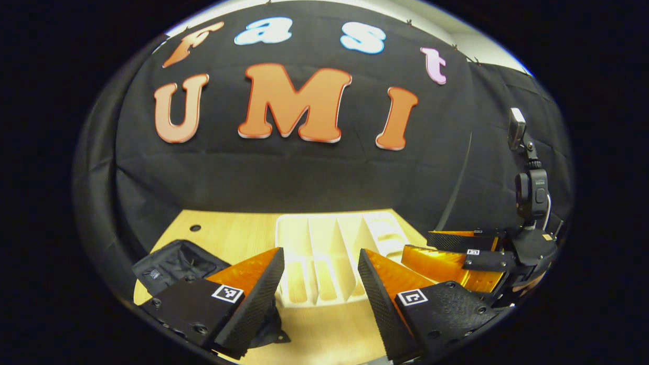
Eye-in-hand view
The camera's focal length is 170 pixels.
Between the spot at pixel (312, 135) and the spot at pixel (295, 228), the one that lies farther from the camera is the spot at pixel (312, 135).
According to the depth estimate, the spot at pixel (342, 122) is 0.567m from the camera.
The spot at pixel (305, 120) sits 0.530m from the camera.
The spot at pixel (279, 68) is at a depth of 0.416m.
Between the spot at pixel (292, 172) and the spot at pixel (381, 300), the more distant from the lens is the spot at pixel (292, 172).
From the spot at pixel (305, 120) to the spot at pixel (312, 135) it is 0.066m.
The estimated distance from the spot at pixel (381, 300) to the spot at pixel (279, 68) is 0.633m.
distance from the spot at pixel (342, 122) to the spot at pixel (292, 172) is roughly 0.286m
